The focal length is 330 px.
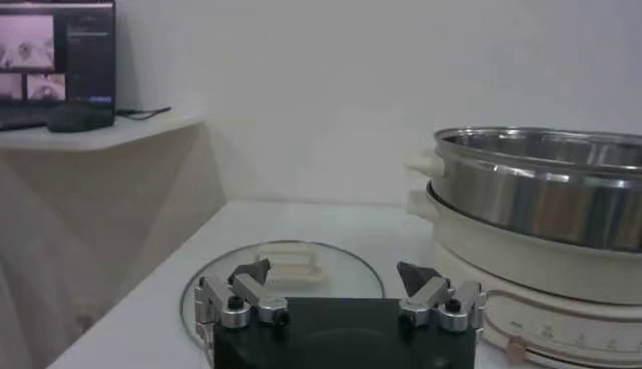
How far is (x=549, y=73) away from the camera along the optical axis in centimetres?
67.9

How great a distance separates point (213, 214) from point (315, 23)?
0.527m

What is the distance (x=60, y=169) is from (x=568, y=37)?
125.5cm

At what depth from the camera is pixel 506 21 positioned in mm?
665

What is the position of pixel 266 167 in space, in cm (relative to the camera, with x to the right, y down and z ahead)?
(-13.8, -4.4, 81.2)

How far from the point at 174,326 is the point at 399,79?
2.045 feet

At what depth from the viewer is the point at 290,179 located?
31.94 inches

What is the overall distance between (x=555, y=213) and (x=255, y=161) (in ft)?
2.106

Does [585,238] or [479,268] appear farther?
[479,268]

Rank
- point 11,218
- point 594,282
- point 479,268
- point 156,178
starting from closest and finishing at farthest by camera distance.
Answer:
point 594,282 < point 479,268 < point 156,178 < point 11,218

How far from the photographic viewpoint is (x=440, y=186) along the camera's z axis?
0.408 m

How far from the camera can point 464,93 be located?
71.1cm

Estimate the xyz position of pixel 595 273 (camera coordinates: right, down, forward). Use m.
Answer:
(0.250, 0.080, 0.299)

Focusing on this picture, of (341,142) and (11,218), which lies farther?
(11,218)

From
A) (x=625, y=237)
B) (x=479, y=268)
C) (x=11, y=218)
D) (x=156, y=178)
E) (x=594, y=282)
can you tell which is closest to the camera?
(x=625, y=237)

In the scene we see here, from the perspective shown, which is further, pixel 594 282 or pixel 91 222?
pixel 91 222

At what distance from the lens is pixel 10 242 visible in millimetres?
976

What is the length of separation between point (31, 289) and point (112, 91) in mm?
723

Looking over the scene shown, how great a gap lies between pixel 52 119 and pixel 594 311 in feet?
2.499

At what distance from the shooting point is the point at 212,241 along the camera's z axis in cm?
62.8

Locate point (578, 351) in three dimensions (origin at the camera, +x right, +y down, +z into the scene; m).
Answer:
(0.256, 0.166, 0.327)

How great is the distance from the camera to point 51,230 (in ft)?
3.102

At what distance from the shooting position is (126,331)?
410mm
